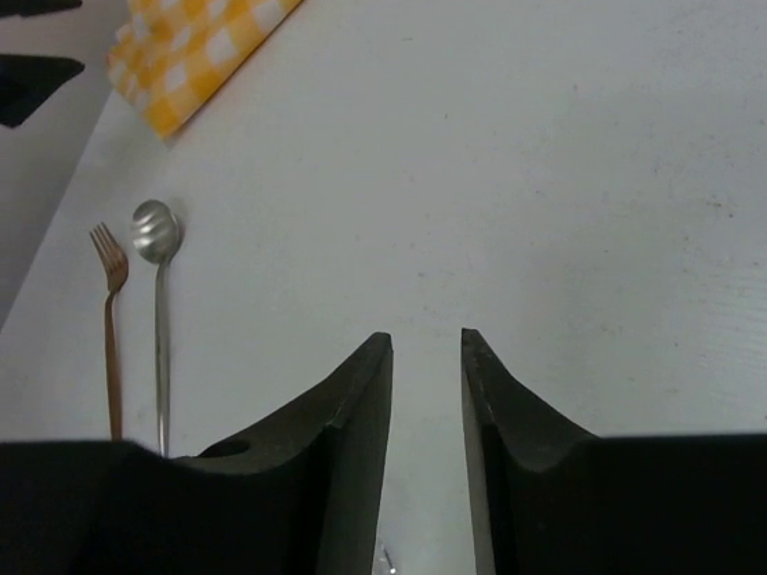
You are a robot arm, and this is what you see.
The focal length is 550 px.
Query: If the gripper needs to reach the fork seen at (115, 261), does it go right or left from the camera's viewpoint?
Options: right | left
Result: left
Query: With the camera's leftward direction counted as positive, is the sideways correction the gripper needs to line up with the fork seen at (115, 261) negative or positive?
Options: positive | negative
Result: positive
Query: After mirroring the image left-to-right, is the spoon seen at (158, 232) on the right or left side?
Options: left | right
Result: right
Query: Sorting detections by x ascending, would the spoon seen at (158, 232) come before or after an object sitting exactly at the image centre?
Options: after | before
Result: before
